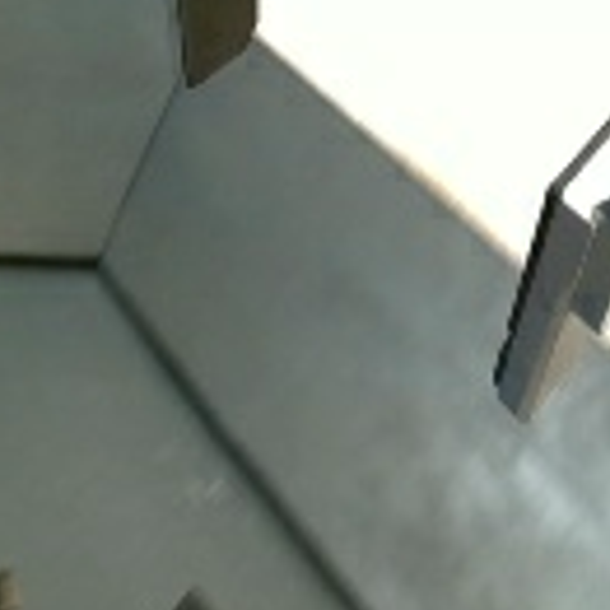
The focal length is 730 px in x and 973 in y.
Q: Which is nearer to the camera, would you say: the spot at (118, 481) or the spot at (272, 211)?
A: The spot at (118, 481)
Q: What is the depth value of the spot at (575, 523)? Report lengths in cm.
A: 40.4 centimetres
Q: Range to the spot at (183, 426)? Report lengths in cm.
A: 45.5 centimetres
